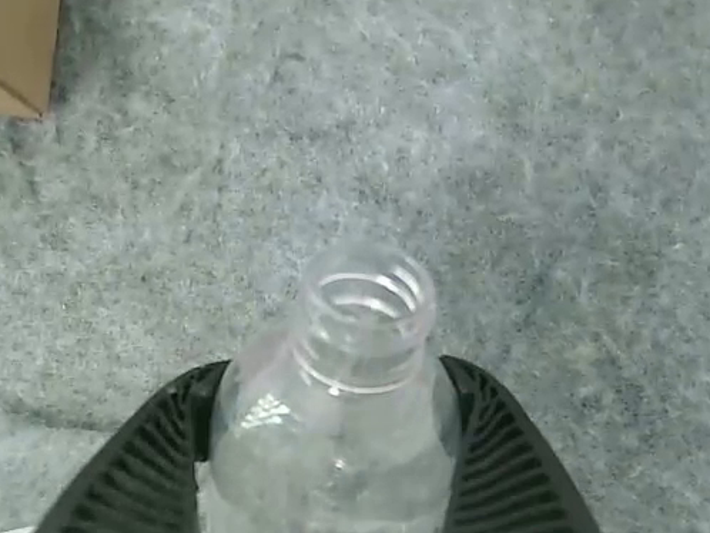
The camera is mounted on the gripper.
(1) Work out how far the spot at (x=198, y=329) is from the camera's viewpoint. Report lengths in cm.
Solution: It's 19.8cm away.
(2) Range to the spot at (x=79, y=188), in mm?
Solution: I'd say 201mm.
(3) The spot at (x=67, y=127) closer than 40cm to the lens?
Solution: yes
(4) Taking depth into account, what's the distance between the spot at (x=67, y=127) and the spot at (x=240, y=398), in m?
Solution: Roughly 0.127m in a straight line.
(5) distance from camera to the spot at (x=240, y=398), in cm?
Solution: I'd say 11.9cm.
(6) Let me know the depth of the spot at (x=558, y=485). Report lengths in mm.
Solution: I'd estimate 93mm.
